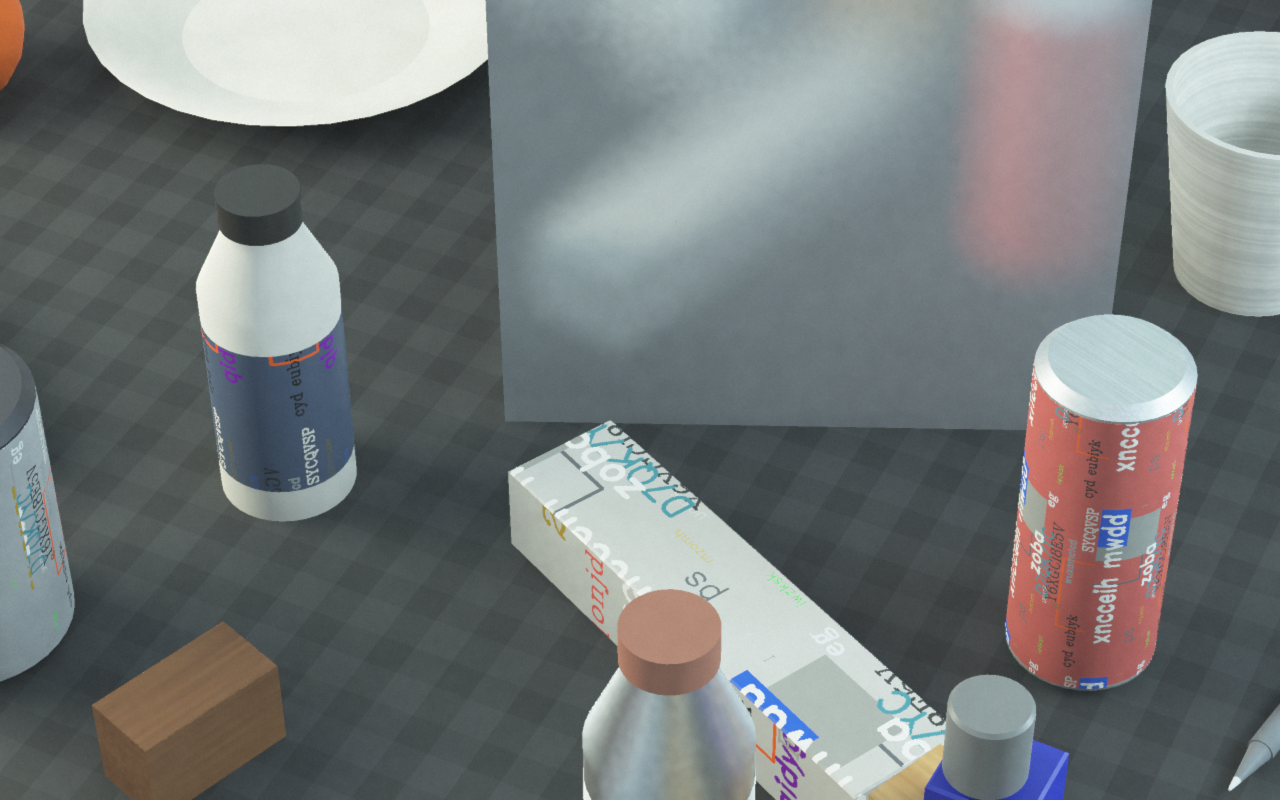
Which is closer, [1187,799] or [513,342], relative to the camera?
[1187,799]

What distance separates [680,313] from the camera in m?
1.121

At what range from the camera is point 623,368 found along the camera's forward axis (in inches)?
44.88

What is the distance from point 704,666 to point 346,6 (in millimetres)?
588

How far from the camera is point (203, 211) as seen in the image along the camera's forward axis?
125.9 centimetres

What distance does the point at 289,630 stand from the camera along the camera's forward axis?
107.6cm

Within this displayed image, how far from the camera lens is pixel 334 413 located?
3.603 ft

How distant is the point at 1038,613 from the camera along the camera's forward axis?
1.033m

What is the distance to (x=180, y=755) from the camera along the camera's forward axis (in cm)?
100.0

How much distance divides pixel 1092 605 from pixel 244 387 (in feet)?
1.016

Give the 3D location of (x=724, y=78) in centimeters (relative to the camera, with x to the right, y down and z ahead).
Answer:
(3.0, -11.2, 104.9)

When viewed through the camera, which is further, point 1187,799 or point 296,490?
point 296,490

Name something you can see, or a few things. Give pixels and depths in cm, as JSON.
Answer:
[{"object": "block", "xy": [190, 718], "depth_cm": 99.7}, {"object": "box", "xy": [771, 631], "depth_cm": 102.2}]

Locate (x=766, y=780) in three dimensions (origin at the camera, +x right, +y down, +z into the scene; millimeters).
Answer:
(43, 129, 1014)

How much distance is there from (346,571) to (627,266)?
0.499ft

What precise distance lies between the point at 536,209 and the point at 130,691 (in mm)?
229

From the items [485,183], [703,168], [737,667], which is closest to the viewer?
[737,667]

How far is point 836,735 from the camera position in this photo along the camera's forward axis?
98.7 centimetres
